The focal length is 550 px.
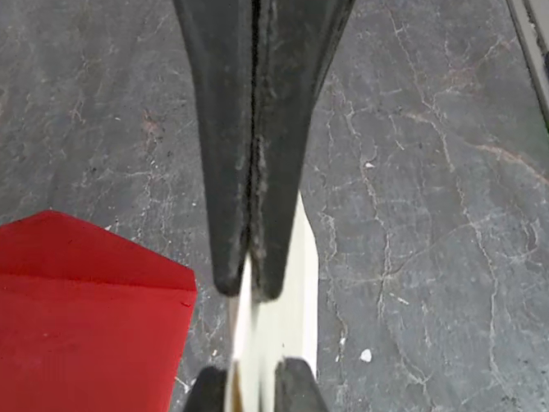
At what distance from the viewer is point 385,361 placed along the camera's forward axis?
14.93 inches

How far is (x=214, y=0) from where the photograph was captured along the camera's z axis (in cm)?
7.7

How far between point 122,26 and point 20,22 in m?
0.156

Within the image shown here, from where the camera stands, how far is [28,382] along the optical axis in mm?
390

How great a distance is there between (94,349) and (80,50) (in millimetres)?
377

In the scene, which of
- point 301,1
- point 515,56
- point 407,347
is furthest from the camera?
point 515,56

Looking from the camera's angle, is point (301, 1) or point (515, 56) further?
point (515, 56)

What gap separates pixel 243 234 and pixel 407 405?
30.6 centimetres

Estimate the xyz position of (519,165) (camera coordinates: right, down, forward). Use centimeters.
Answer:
(20.2, -3.5, 46.6)

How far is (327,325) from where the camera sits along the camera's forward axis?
0.397m

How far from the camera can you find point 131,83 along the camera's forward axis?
589 mm

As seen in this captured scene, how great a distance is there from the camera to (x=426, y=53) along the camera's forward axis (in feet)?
1.874

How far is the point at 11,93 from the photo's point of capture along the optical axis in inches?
23.65

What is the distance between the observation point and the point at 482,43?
0.572 meters

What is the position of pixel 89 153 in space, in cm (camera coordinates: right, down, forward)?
(-17.9, -5.1, 52.6)

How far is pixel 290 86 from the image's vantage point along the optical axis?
80mm

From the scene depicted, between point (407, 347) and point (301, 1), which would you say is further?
point (407, 347)

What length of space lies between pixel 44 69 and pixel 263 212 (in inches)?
24.44

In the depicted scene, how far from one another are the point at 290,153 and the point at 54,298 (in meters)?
0.391

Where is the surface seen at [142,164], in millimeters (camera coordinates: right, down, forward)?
(-123, -39, 508)

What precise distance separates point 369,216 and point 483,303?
0.099 meters

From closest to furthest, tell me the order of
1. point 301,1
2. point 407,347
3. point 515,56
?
1. point 301,1
2. point 407,347
3. point 515,56
